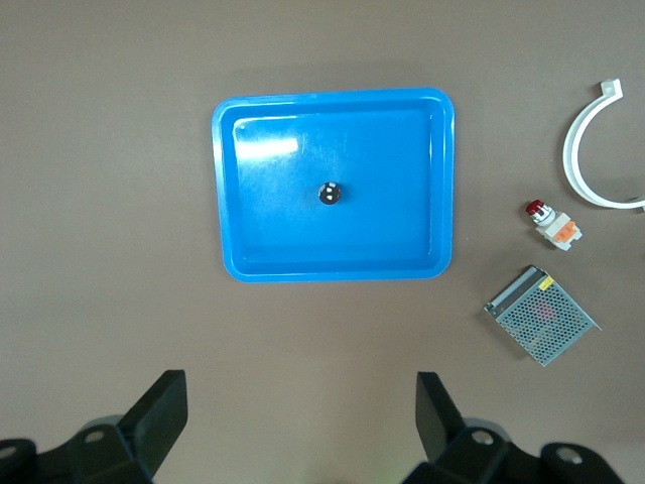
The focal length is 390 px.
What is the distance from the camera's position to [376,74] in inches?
21.56

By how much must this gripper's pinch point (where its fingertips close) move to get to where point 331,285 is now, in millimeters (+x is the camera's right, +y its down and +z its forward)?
(19, -1, 445)

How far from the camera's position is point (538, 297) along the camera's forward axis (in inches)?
22.05

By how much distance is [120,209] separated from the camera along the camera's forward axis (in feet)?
1.967

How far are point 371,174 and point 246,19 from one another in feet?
0.913

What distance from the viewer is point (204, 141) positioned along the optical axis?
0.575 m

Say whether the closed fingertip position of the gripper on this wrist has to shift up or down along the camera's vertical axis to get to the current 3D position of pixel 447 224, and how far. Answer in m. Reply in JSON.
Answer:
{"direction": "up", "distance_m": 0.093}

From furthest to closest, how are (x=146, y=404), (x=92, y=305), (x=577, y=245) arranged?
(x=92, y=305) → (x=577, y=245) → (x=146, y=404)

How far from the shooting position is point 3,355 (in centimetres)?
65.5

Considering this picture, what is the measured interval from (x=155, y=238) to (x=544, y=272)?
1.918 feet

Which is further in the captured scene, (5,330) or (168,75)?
(5,330)

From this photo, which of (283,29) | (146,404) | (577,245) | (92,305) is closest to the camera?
(146,404)

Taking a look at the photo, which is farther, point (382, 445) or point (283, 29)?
point (382, 445)

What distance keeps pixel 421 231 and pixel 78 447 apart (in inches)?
21.02

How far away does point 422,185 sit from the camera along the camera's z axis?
57.4 cm

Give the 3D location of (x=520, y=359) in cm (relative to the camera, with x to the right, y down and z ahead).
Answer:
(31.1, 18.1, 62.0)

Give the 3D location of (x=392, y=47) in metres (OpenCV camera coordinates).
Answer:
(0.093, -0.276, 0.540)

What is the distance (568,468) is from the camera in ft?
0.298

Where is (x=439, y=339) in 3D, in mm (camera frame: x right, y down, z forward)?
(181, 148, 619)

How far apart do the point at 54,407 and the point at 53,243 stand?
0.293m

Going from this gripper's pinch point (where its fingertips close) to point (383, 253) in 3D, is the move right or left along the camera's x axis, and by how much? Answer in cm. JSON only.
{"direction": "right", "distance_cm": 9.8}

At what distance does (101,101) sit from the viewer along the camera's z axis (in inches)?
22.43

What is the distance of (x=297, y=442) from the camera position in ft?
2.184

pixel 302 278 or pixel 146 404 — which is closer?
pixel 146 404

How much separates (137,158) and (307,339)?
1.250ft

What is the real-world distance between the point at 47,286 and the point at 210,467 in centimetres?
41.1

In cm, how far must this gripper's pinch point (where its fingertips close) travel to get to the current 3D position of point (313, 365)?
49.1
